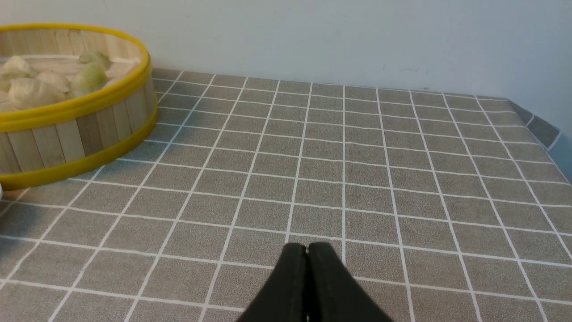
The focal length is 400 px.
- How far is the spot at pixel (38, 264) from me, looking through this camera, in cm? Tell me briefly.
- The spot at pixel (38, 264) sits 30.4 centimeters from the camera.
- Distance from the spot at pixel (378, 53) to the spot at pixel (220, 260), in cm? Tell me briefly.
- The distance from the spot at pixel (220, 260) to the spot at pixel (378, 53) is 39.3 centimeters.
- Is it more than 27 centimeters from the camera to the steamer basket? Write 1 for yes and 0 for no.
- 1
